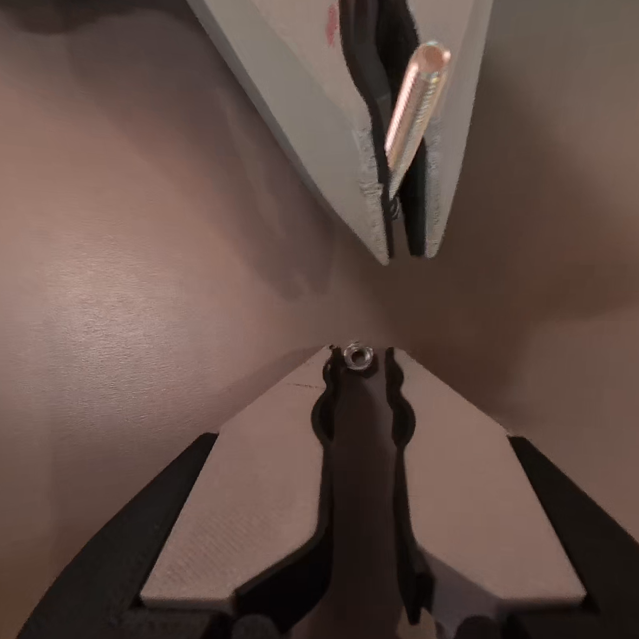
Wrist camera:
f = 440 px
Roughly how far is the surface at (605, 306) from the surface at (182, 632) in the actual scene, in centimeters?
about 17.3 cm

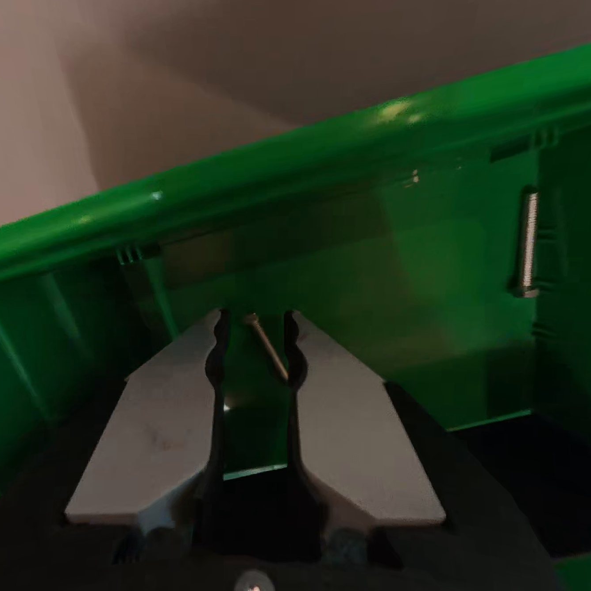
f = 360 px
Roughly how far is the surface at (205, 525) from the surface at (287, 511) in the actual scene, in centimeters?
about 4.0 cm

